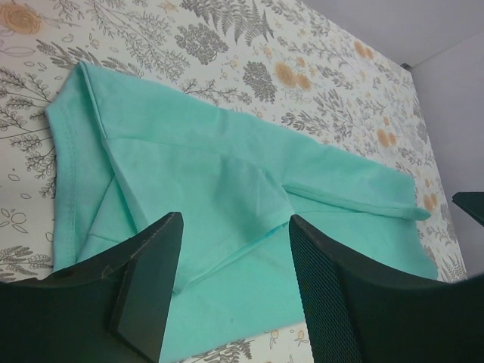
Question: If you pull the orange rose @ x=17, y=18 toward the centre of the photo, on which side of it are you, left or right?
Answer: right

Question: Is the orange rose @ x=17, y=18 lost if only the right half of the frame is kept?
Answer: yes

